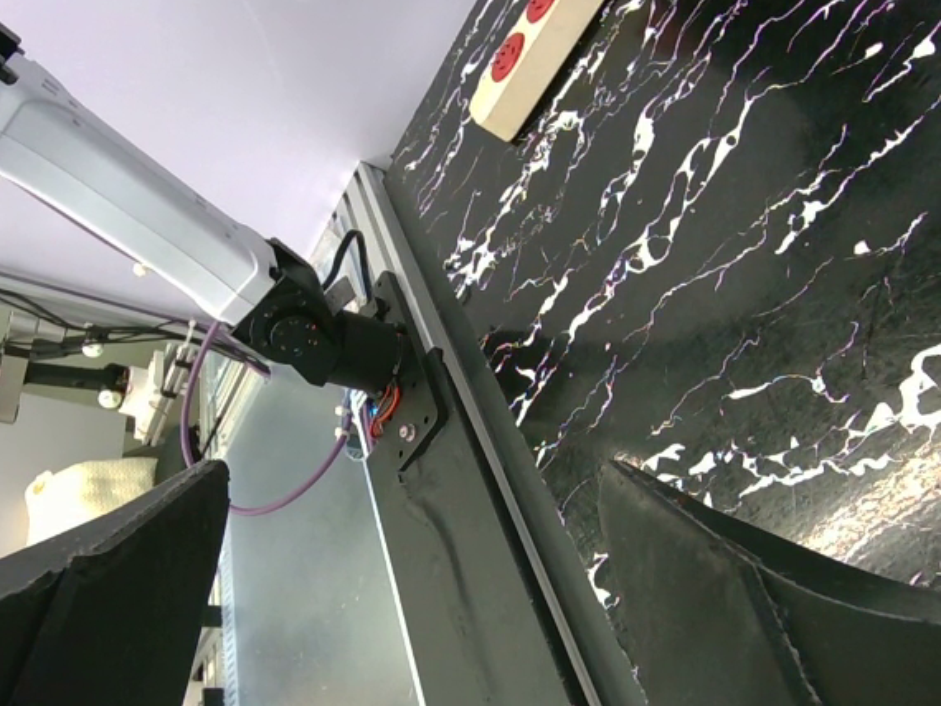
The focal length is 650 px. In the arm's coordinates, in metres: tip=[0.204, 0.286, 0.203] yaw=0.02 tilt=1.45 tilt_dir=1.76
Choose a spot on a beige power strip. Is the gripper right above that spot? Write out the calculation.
Beige power strip: pixel (557, 15)
Where the gripper would land: (828, 571)
Error right in the image ≈ -0.047 m
Error up in the image ≈ 0.375 m
Image right, in the arm's axes = (cos(yaw), sin(yaw)) = (cos(0.02), sin(0.02)) = (1.000, 0.020)
Image up, in the arm's axes = (-sin(yaw), cos(yaw)) = (-0.020, 1.000)
Move = error right × image right + error up × image up = -0.047 × (1.000, 0.020) + 0.375 × (-0.020, 1.000) = (-0.054, 0.374) m
Goal = tip + move = (0.204, 0.286) + (-0.054, 0.374) = (0.150, 0.660) m
Length of the move = √((-0.054)² + 0.374²) = 0.378 m
Lined up (within 0.02 m)? 0.378 ≥ 0.02, so no
